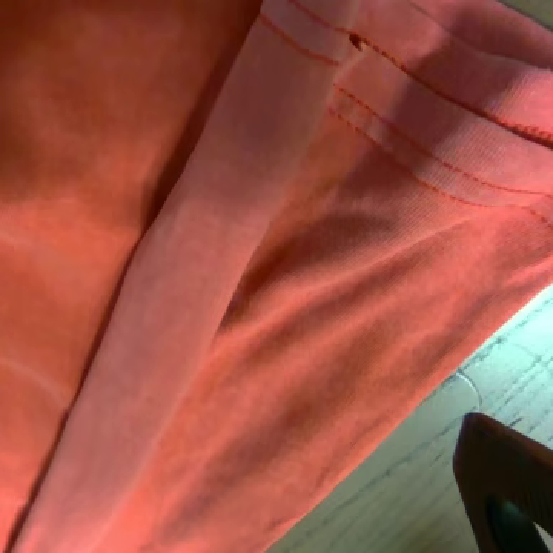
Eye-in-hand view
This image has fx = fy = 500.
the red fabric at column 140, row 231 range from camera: 6.3 inches
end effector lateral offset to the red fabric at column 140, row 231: left by 0.8 inches
